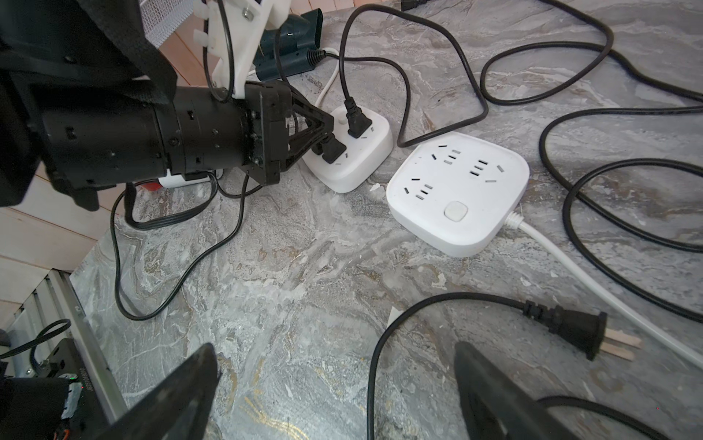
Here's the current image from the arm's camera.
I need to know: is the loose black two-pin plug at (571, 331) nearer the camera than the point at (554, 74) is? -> Yep.
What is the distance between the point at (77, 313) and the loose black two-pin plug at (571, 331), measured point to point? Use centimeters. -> 61.5 centimeters.
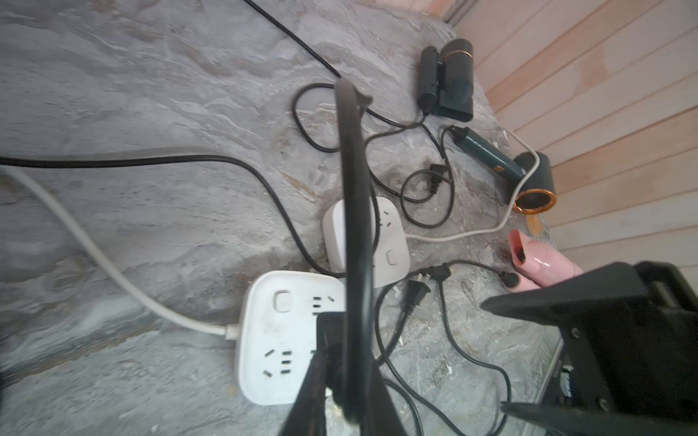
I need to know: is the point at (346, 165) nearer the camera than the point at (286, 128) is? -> Yep.
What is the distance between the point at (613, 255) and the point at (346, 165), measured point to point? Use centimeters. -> 81.4 centimeters.
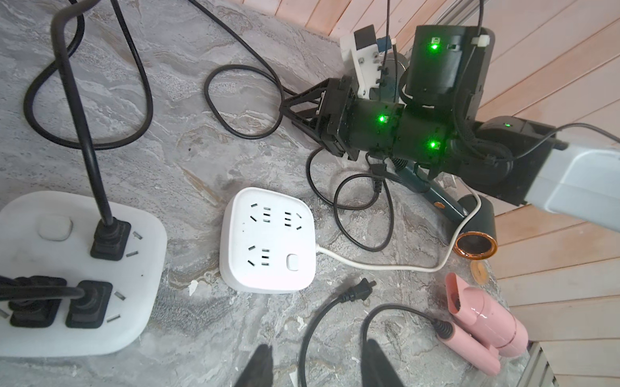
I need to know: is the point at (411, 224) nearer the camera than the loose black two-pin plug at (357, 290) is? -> Nope.
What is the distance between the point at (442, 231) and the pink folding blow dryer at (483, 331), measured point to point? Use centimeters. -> 17.3 centimeters.
